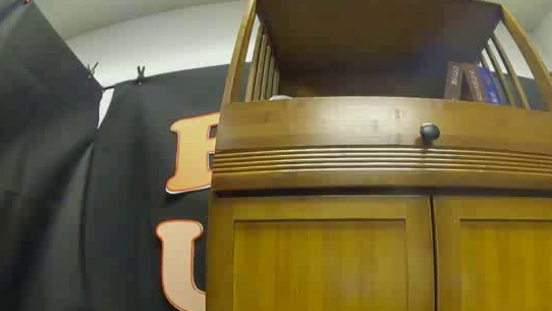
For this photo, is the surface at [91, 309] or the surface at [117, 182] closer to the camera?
The surface at [91, 309]
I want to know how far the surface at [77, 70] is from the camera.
Approximately 1285 mm
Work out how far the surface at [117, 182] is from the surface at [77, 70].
Approximately 677 mm
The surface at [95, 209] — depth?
Approximately 1056 mm
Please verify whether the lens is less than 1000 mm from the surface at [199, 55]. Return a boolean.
False
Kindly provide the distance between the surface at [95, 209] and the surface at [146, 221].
Approximately 214 mm
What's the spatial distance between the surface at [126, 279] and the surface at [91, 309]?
Approximately 177 mm
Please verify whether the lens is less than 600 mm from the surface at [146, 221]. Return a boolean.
False
